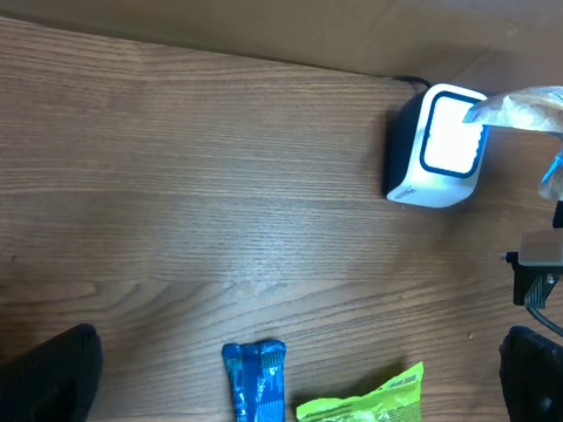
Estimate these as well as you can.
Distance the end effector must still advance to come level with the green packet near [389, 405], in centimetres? approximately 19.2 centimetres
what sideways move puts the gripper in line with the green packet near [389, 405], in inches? right: 3.7 inches
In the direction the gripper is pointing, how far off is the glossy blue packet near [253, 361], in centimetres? approximately 19.5 centimetres
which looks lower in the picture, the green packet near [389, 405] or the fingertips the green packet near [389, 405]
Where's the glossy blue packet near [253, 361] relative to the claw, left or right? left
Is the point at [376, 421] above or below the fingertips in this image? below
